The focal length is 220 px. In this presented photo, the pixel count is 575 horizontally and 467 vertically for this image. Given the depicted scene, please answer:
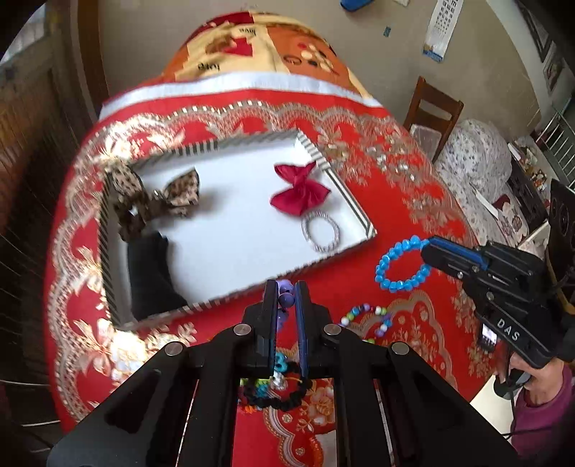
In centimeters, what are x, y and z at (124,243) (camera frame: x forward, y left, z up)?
(23.0, 20.5, -1.0)

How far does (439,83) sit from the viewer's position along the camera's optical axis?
74.9cm

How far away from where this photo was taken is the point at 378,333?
237 mm

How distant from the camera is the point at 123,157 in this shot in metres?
0.297

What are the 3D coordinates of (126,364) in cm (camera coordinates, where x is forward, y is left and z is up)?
(16.5, 17.3, -14.2)

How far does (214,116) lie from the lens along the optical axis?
350 millimetres

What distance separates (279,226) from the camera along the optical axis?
28.9 centimetres

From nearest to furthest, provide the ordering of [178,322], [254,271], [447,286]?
[178,322] < [254,271] < [447,286]

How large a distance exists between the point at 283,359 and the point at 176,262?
0.160 meters

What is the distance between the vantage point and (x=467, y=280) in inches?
4.57

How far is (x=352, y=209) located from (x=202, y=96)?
356 millimetres

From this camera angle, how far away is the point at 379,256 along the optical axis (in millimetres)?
301

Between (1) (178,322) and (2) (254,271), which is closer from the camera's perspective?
(1) (178,322)

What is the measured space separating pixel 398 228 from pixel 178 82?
51.1cm

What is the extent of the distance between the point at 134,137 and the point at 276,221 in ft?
1.006

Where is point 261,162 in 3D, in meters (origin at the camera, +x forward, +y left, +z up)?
(0.342, 0.038, 0.118)

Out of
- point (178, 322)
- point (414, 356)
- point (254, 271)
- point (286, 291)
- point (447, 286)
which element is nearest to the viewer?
point (414, 356)

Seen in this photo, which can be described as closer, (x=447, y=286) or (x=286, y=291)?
(x=286, y=291)

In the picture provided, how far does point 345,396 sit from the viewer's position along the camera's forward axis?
48 mm

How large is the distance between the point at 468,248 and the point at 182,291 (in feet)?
0.918

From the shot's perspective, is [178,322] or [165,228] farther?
[165,228]

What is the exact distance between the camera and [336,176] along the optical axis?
314 mm

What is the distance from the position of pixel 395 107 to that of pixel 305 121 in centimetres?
83.3
